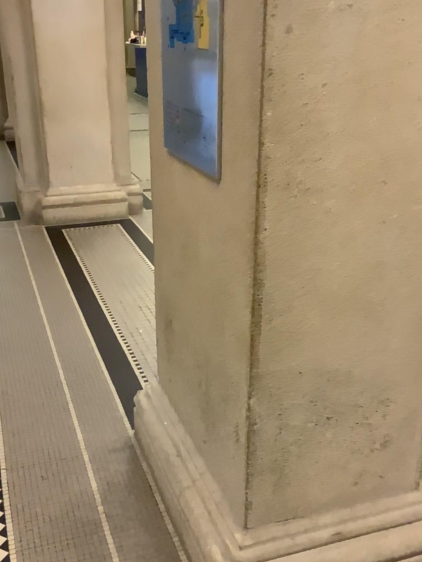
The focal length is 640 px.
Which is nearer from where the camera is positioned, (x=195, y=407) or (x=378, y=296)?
(x=378, y=296)

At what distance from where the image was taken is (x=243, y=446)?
1625mm

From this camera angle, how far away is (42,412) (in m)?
2.68

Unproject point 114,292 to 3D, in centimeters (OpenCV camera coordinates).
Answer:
(-58, 7, 383)

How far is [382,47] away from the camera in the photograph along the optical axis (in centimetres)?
131

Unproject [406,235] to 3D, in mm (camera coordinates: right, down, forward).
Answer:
(452, -104, 1507)

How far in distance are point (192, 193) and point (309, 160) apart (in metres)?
0.45

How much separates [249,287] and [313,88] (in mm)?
444

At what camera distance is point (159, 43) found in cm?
185

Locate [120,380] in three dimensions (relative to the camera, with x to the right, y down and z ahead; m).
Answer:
(-0.42, 0.46, 2.93)

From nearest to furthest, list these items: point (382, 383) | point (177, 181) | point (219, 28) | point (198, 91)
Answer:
point (219, 28) < point (198, 91) < point (382, 383) < point (177, 181)

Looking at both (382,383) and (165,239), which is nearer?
(382,383)

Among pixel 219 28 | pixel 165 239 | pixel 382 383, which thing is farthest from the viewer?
pixel 165 239

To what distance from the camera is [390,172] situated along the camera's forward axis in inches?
56.1

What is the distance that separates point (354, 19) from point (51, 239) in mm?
3780

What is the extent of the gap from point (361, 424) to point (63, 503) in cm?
109

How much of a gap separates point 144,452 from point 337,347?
111 centimetres

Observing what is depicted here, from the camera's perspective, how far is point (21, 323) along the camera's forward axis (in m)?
3.47

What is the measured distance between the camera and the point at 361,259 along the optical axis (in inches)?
58.6

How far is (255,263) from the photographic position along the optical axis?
1.43 meters

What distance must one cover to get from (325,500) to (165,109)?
1.20m

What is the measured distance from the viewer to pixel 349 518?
1755 millimetres

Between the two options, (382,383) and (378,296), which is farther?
(382,383)
